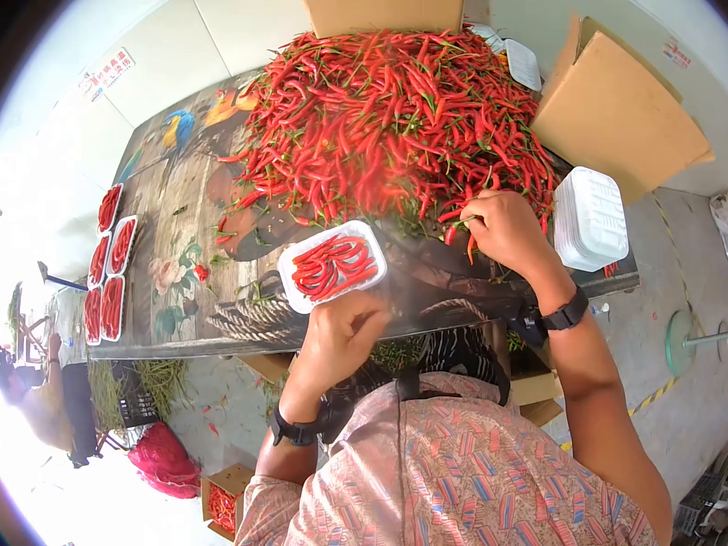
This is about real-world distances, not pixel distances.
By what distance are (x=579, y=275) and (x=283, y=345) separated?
46.6 cm

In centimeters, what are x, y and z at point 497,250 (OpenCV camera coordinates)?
(14.0, -2.5, 27.2)

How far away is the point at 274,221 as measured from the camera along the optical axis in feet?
1.354

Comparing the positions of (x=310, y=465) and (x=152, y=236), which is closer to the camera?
(x=310, y=465)

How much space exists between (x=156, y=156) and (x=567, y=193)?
85.0 centimetres

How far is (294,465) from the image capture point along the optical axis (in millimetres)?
272

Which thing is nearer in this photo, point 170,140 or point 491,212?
point 491,212

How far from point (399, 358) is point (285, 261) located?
0.771m

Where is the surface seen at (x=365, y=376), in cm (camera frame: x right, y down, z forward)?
(0.0, 20.2, 52.3)

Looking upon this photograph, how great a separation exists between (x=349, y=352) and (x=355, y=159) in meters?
0.262

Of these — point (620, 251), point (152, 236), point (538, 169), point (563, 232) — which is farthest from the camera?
point (152, 236)

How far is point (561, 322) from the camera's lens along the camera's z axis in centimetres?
24.0

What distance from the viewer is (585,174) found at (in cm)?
28.3

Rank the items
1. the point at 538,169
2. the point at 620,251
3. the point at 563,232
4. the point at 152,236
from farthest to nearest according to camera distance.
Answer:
the point at 152,236 > the point at 538,169 > the point at 563,232 > the point at 620,251

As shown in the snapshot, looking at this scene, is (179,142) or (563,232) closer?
(563,232)

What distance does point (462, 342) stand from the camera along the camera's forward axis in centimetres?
51.6

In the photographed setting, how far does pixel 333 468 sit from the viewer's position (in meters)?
0.218

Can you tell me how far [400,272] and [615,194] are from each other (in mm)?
351

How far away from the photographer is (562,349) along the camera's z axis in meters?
0.247

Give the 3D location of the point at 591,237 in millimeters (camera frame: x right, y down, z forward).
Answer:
(293, -51, 273)

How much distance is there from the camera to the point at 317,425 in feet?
0.979

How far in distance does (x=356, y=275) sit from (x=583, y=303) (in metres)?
0.282

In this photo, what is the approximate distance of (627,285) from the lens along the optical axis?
0.331 m
